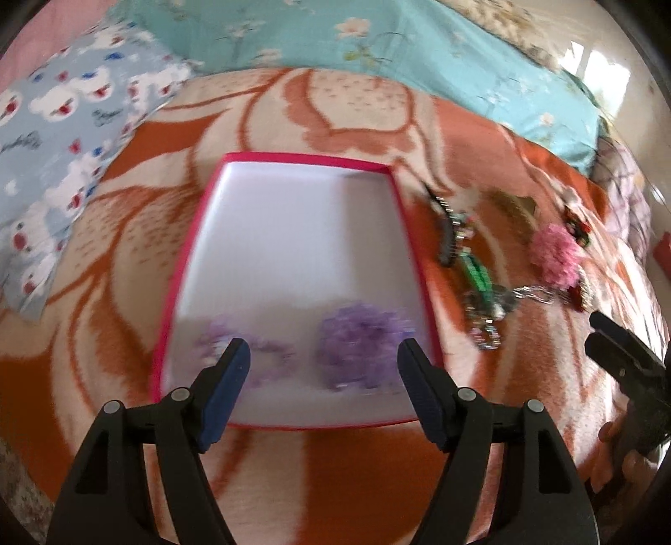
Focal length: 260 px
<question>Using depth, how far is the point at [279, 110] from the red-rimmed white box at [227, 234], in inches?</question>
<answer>about 10.6 in</answer>
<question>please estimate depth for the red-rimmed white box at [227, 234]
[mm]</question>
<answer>about 244 mm</answer>
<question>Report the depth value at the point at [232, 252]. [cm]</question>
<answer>about 23.4 cm</answer>
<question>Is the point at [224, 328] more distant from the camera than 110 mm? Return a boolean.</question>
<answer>true</answer>
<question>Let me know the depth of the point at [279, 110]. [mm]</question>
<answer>about 368 mm</answer>
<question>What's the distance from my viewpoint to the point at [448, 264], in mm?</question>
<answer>about 273 mm</answer>
